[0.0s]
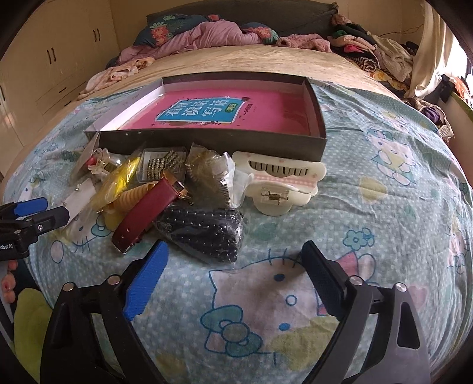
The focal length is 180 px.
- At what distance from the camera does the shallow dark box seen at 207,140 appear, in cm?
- Approx. 14.8 centimeters
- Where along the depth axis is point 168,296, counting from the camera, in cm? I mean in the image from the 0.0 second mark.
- Approx. 9.9 centimeters
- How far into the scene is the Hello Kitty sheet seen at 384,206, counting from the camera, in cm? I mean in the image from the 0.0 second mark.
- Approx. 12.2 centimeters
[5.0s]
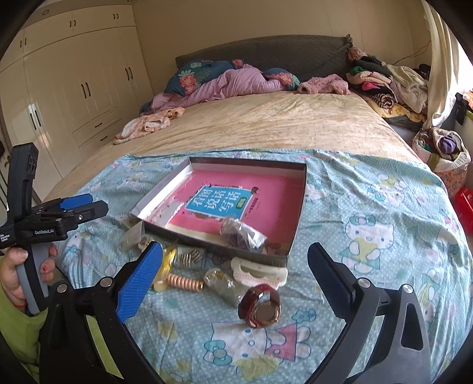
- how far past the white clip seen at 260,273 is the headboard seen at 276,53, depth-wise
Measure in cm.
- Approx. 123.9 centimeters
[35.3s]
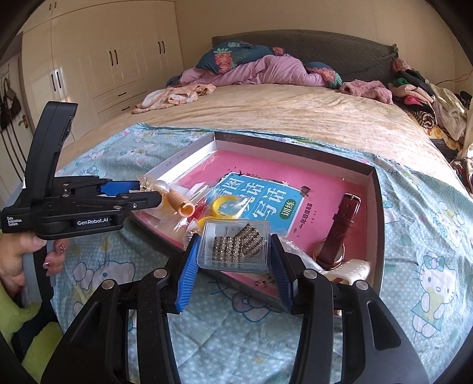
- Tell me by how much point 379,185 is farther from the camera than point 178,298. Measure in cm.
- Approx. 11.5 centimeters
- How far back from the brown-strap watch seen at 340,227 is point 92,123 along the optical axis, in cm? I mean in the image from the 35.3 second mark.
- Approx. 135.9 centimeters
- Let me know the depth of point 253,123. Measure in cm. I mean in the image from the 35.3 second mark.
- Approx. 47.4 centimeters
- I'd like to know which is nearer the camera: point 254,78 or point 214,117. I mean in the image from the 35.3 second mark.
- Point 214,117
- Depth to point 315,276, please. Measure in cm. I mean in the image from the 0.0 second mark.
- Approx. 8.8 centimeters
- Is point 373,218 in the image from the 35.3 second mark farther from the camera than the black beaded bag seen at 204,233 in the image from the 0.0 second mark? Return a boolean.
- True
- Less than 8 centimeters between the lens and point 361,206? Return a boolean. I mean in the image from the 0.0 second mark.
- False
